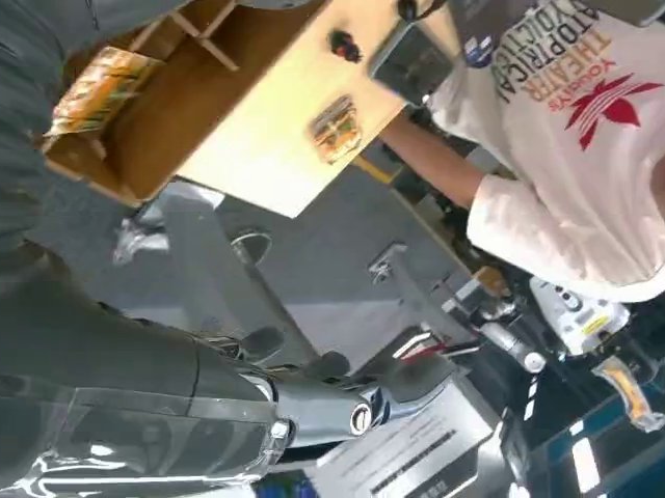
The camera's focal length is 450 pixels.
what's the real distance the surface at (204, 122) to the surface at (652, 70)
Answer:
64.5 centimeters
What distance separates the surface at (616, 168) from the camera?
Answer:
62.4 centimeters
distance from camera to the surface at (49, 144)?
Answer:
23.4 centimeters
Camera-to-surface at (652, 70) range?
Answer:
60.5 centimeters
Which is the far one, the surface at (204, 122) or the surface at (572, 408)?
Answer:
the surface at (572, 408)
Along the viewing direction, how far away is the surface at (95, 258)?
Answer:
161.6 centimeters
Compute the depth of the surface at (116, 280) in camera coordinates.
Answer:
177.2 centimeters
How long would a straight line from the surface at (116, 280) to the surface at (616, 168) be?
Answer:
171.3 centimeters
